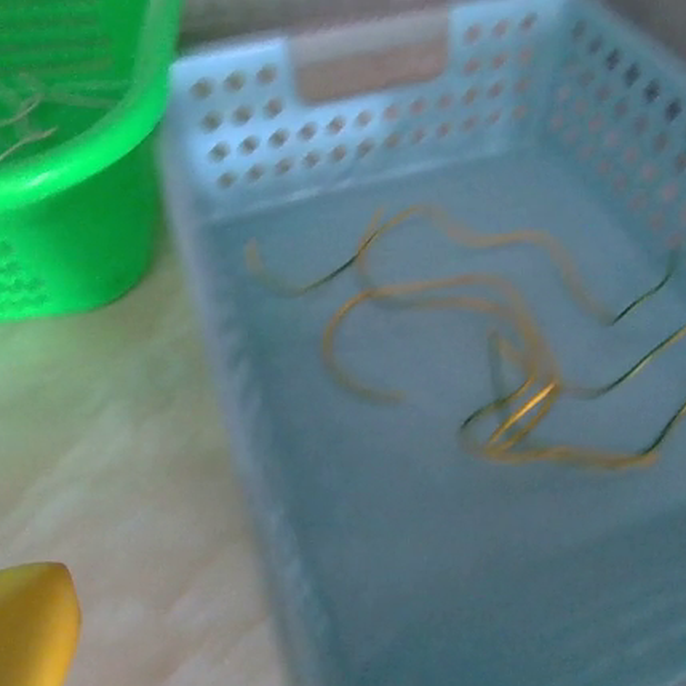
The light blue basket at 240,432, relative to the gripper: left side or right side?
Should be left.
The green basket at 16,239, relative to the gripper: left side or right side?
Should be left.
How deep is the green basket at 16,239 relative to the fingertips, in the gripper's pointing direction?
6.3 in.
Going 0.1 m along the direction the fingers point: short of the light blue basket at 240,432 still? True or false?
False.
